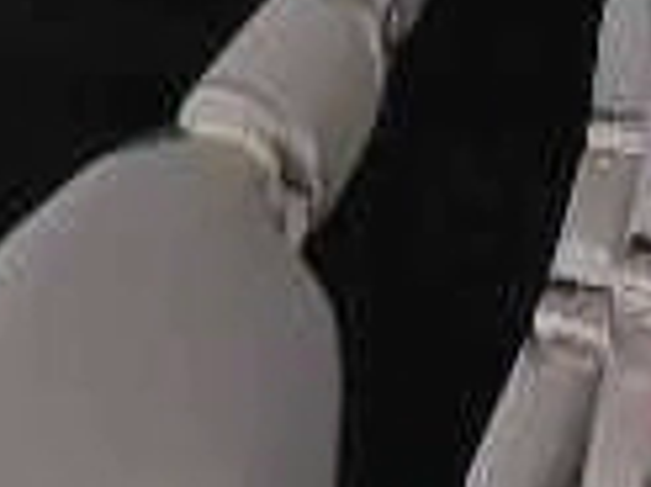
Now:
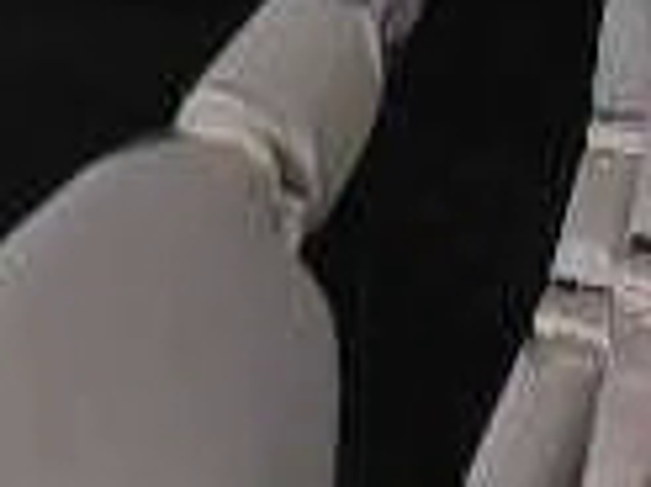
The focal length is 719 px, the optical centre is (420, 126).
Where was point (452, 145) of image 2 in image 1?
[444, 146]
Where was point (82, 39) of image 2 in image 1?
[80, 32]
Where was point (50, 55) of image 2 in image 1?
[48, 47]
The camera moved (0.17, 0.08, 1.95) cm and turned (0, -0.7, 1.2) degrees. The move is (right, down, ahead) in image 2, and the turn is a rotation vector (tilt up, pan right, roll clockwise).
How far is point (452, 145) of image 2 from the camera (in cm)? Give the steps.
In image 1: (444, 146)
Lens distortion: small
With the camera's turn undone = (444, 146) rotated by (0, 0.7, -1.2) degrees = (453, 145)
Shift in x = 453 − 452 = 1 px, too small to triangulate
Estimated depth ≈ 87.5 cm
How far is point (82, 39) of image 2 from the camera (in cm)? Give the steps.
In image 1: (80, 32)
Lens distortion: too large to triangulate
Estimated depth ≈ 109.0 cm
